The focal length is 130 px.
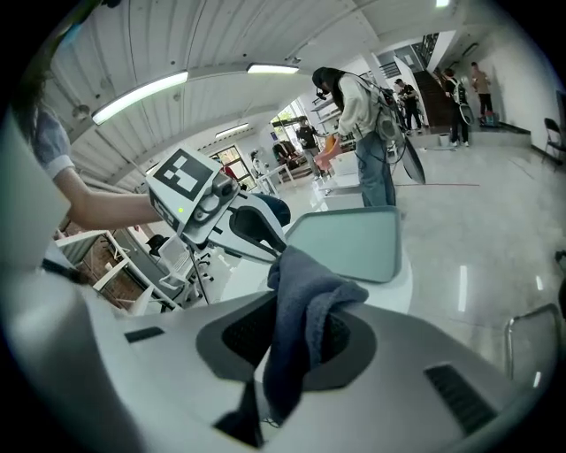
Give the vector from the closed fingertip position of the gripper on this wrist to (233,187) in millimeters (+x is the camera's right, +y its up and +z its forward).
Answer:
(-65, 105, 64)

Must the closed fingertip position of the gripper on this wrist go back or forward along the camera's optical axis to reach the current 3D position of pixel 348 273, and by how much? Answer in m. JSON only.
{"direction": "forward", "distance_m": 0.136}

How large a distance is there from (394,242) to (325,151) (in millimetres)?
2739

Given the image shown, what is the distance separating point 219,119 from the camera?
271.8 centimetres

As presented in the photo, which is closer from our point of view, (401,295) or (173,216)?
(173,216)

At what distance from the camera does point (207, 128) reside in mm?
2635

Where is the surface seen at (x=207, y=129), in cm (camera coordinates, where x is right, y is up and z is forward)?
(-201.7, 243.0, 267.1)

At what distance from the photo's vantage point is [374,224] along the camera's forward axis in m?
0.310

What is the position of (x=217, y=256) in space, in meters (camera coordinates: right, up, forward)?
(-1.367, -0.597, 2.413)

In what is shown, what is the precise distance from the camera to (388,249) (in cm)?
23.4

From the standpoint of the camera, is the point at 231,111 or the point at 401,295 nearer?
the point at 401,295

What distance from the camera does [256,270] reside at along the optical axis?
390 mm

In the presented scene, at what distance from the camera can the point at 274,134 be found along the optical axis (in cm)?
414.0

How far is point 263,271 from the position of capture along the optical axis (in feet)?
1.212

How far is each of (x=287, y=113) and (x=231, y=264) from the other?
16.298ft

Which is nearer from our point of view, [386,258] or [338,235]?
[386,258]

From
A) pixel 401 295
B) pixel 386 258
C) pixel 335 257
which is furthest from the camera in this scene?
pixel 335 257

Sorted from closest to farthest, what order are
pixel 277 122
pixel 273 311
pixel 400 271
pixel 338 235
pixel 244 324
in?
pixel 244 324
pixel 273 311
pixel 400 271
pixel 338 235
pixel 277 122

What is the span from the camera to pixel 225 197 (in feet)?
0.540

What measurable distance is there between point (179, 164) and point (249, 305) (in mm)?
159

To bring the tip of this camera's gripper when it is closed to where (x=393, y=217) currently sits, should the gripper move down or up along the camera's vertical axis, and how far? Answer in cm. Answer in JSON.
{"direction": "up", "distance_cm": 7.5}

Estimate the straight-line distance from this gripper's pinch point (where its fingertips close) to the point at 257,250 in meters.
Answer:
0.074

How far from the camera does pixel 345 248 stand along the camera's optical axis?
0.300 meters

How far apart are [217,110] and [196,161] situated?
3769 mm

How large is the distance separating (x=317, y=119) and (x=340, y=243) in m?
4.458

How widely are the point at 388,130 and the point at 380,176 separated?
360 mm

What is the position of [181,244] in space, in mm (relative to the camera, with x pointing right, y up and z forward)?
(-1478, -267, 1590)
